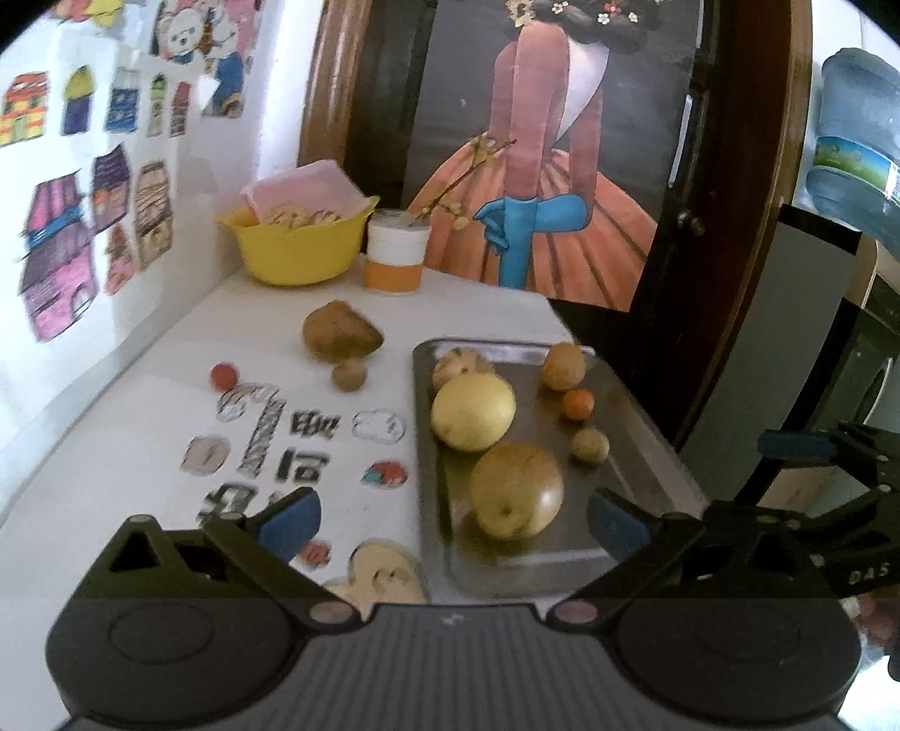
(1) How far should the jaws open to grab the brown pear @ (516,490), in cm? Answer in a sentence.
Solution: Edge to edge, the brown pear @ (516,490) spans 5 centimeters.
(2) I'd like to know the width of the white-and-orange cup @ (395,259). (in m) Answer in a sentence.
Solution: From the image, the width of the white-and-orange cup @ (395,259) is estimated at 0.08 meters.
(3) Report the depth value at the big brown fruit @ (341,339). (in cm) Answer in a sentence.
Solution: Measured from the camera, the big brown fruit @ (341,339) is 36 centimeters away.
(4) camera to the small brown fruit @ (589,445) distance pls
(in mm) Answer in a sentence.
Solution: The distance from the camera to the small brown fruit @ (589,445) is 300 millimeters.
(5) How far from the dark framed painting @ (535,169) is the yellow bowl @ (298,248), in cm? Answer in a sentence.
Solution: The Euclidean distance from the yellow bowl @ (298,248) to the dark framed painting @ (535,169) measures 58 centimeters.
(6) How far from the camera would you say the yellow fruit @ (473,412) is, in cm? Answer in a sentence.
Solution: The yellow fruit @ (473,412) appears at a camera distance of 28 centimeters.
